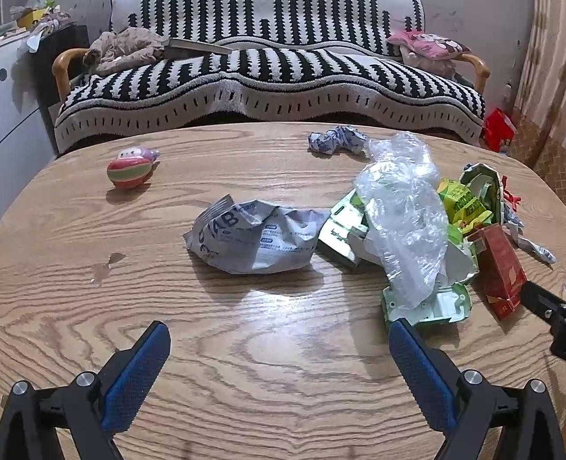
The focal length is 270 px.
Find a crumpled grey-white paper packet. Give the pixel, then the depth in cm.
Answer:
[258, 238], 21.0 cm

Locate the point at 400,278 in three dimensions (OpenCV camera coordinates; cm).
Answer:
(7.7, 3.0, 16.1)

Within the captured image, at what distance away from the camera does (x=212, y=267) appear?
9.05 inches

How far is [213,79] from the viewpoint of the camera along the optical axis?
67.4 centimetres

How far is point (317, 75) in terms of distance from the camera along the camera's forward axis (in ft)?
2.353

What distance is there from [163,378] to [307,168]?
0.287 m

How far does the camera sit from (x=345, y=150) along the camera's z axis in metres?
0.383

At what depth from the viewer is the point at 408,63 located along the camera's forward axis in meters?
0.991

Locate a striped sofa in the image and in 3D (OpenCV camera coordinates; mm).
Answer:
[275,72], at (-18, -469, 704)

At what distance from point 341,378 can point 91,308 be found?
0.217 metres

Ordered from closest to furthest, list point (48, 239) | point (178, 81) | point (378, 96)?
point (48, 239), point (178, 81), point (378, 96)

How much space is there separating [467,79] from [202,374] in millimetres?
1406

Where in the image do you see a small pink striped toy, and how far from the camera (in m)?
(131,171), 0.282 m

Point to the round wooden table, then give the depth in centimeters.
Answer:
(232, 357), 17.5 centimeters

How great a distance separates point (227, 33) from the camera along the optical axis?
3.115 feet

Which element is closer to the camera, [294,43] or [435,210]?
[435,210]

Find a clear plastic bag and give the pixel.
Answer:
(402, 212)

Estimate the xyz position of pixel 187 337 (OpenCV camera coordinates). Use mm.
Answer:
(-72, 80, 183)

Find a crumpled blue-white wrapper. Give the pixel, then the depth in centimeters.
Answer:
(337, 138), 37.0 centimeters

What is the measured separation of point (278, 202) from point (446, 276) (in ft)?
0.614

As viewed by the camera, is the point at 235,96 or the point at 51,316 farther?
the point at 235,96

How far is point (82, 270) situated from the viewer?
0.215m

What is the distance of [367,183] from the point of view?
201 mm
